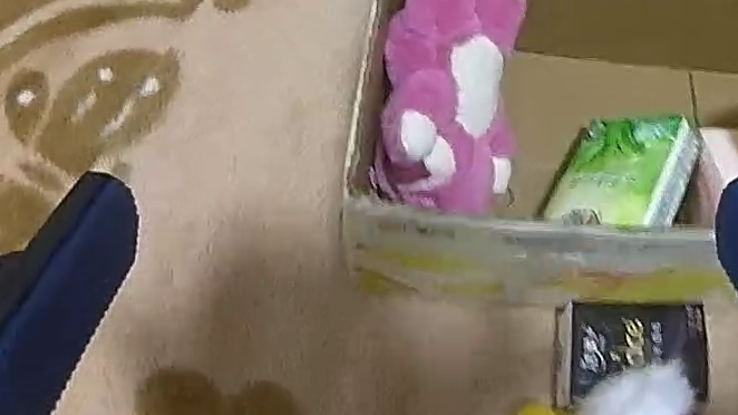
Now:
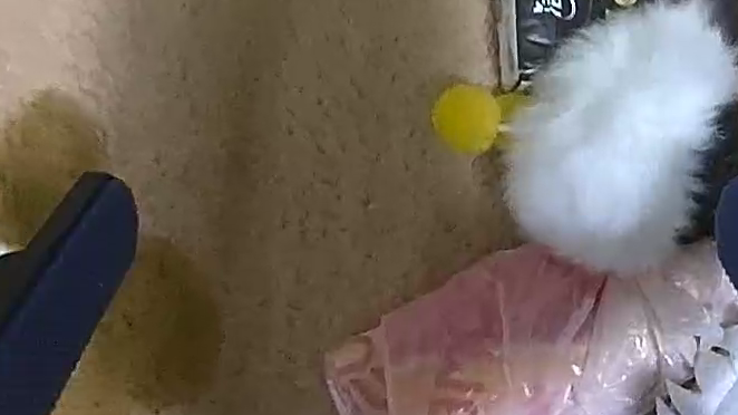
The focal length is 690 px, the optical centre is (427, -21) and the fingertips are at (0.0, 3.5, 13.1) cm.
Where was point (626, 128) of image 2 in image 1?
out of view
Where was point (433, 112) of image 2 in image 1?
out of view
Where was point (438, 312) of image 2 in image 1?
out of view
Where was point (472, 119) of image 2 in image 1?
out of view
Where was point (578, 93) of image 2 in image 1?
[601, 412]
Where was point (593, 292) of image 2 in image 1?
out of view
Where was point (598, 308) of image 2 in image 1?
out of view
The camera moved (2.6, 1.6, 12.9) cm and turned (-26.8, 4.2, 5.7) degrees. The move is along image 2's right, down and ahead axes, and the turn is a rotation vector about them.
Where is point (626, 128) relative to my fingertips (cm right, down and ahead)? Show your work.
Same point in image 1: out of view, so can't triangulate
Depth ~ 13.1 cm
Right of the camera ~ 4.0 cm
Down from the camera ~ 3.0 cm
Offset = (right, down, depth) - fingertips = (4.0, 3.0, 13.1) - (0.0, 3.5, 13.1) = (4.0, -0.5, 0.0) cm
If I closed now, would that point be between the fingertips? maybe
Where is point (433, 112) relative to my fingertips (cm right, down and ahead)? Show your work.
Same point in image 1: out of view, so can't triangulate
Depth ~ 15.7 cm
Right of the camera = (x - centre x) * depth / focal length = (433 - 427) * 15.7 / 690 = 0.1 cm
Down from the camera = (y - centre y) * depth / focal length = (112 - (-21)) * 15.7 / 690 = 3.0 cm
Offset = (right, down, depth) - fingertips = (0.1, 3.0, 15.7) - (0.0, 3.5, 13.1) = (0.1, -0.5, 2.6) cm
If I closed now, would that point be between the fingertips? no
